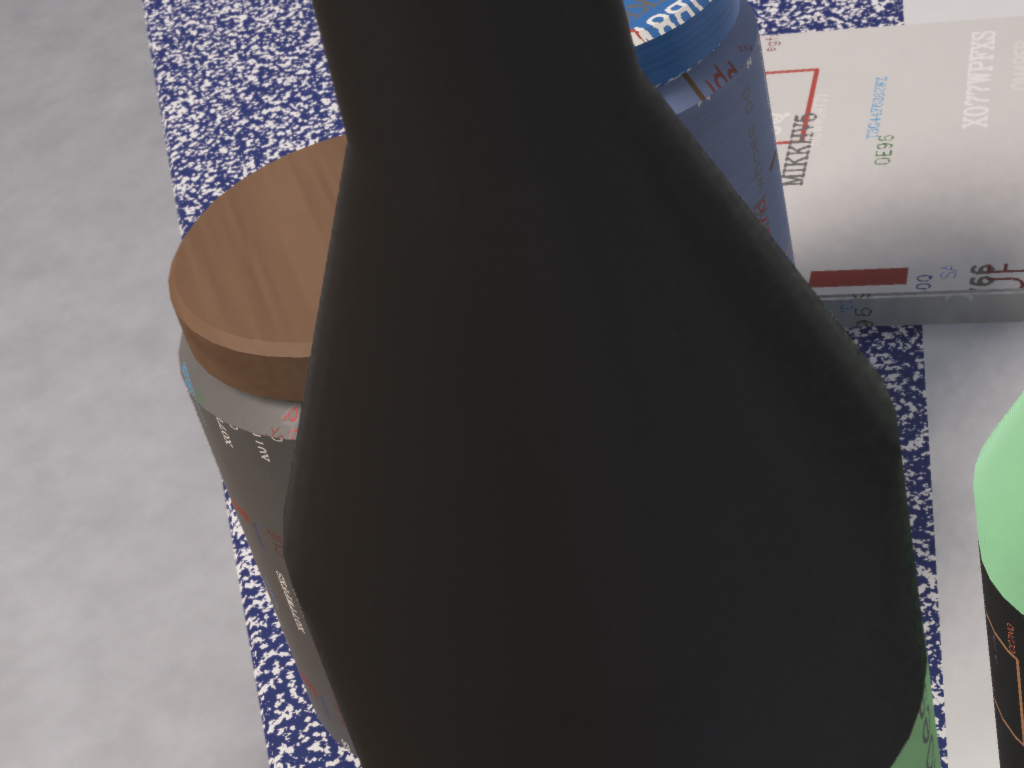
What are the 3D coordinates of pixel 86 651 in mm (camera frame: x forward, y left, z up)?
(1494, 317, -199)

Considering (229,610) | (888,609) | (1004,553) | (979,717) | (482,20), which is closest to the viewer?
(482,20)

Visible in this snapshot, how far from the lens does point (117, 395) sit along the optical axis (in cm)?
174.9

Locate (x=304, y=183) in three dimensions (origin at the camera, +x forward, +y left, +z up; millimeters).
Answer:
(431, 45, 43)

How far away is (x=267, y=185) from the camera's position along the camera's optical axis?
1.423 feet

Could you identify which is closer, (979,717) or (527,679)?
(527,679)

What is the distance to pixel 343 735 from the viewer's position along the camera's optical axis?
461 millimetres

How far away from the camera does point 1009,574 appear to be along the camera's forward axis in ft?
1.139

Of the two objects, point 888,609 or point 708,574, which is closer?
point 708,574

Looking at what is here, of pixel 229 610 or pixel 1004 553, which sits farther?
pixel 229 610

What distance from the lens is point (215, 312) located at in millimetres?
399

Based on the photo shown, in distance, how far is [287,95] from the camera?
0.738 meters

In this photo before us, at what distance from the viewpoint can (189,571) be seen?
1541 millimetres

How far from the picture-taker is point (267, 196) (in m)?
0.430

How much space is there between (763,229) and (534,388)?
0.038 meters

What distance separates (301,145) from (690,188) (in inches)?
19.99

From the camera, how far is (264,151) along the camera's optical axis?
70.9 centimetres

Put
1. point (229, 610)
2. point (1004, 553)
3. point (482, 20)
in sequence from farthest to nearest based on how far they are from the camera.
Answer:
point (229, 610) > point (1004, 553) > point (482, 20)

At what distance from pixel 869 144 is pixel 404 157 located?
42.8cm

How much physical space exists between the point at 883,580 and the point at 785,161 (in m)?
0.395

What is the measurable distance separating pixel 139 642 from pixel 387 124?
1334 millimetres

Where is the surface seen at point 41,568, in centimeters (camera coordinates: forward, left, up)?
(158.3, 37.1, -14.6)

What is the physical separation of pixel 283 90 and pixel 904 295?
0.285 meters
